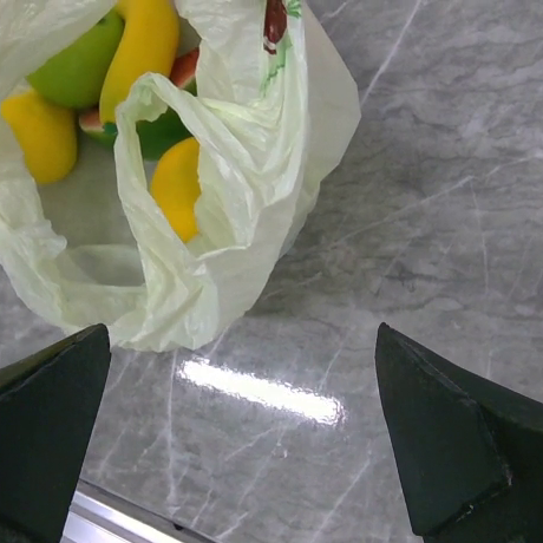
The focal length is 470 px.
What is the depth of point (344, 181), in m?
0.300
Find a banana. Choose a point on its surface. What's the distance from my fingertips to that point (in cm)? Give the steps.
Where the fingertips would meet: at (239, 338), depth ≈ 14.9 cm
Banana: at (148, 46), depth ≈ 29.8 cm
Ahead = object depth − fingertip depth = 29.8 − 14.9 = 14.9 cm
Right of the fingertips ≈ -6.5 cm
Down from the fingertips ≈ -17.0 cm
Total distance = √(ahead² + right² + down²) = √(14.9² + (-6.5)² + (-17.0)²) = 23.5 cm
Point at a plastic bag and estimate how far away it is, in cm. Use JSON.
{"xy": [87, 250], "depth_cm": 37.3}
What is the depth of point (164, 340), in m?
0.232
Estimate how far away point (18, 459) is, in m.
0.095
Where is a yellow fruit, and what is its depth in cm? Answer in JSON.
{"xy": [43, 126], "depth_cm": 34.7}
